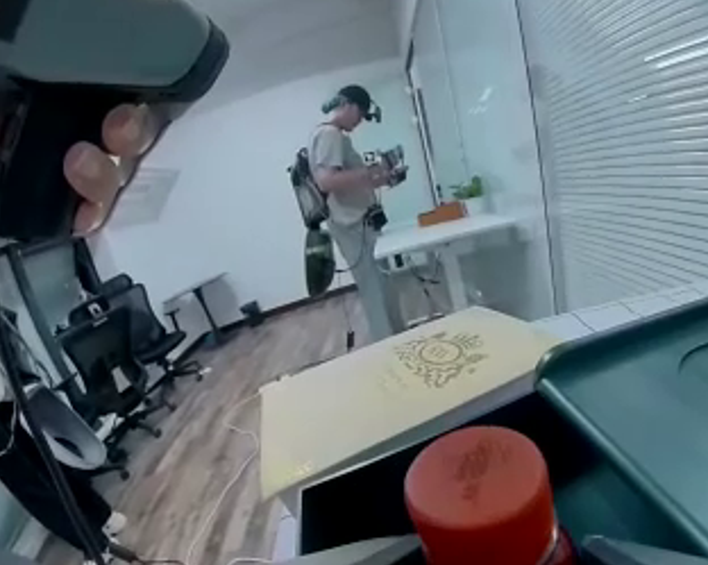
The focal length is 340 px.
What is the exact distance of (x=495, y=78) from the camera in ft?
4.232

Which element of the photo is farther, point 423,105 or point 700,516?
point 423,105

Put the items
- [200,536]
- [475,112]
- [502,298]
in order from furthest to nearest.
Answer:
[502,298], [475,112], [200,536]

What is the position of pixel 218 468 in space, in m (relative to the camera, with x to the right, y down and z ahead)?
(-0.774, 0.911, 1.733)

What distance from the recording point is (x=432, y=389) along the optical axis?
20.9cm

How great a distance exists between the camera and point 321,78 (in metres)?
4.093

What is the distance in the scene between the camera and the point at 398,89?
3.979 m

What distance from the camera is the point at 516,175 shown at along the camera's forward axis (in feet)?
4.222

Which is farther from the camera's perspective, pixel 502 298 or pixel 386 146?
pixel 386 146

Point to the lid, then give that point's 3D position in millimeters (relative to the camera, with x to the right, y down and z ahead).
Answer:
(400, 382), at (30, 68, 233)

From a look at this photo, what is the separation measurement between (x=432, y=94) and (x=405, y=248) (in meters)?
2.015

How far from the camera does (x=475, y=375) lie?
0.679 feet

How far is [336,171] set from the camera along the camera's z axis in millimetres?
1876

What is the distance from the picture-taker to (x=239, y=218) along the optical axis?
4452mm

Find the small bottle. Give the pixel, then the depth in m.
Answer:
(491, 523), 0.060 m

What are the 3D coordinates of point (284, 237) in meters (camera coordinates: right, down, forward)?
(-0.821, -0.539, 4.426)

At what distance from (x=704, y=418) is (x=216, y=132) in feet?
16.407

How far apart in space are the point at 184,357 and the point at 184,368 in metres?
0.543
